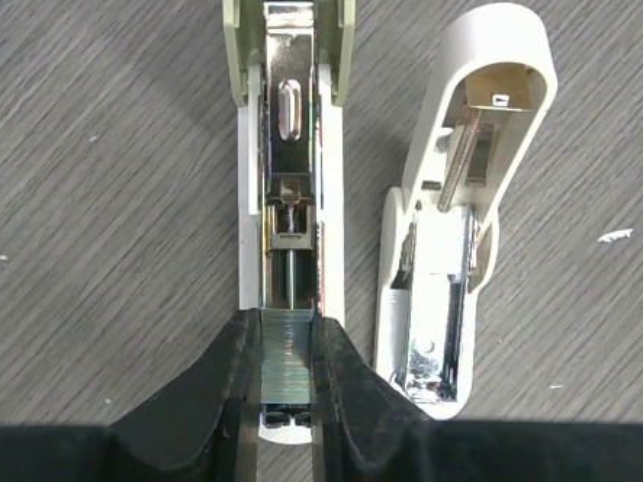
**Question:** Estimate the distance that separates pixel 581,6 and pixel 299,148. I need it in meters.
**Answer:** Around 0.102 metres.

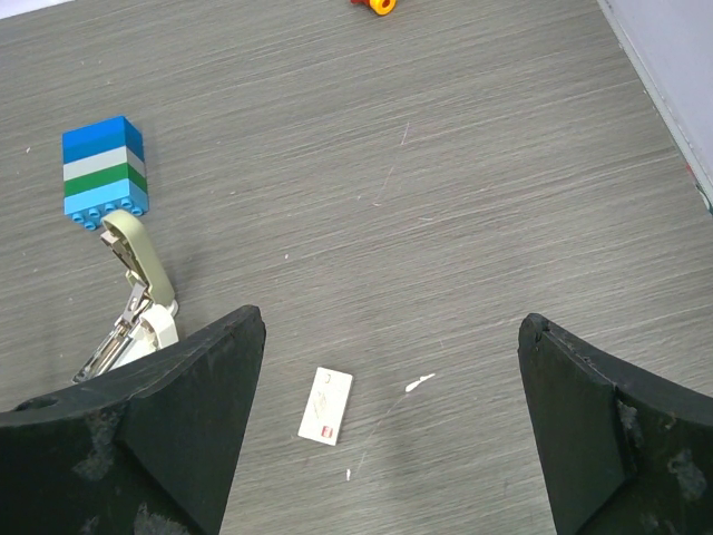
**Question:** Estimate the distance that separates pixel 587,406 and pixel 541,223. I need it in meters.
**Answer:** Around 0.353 metres.

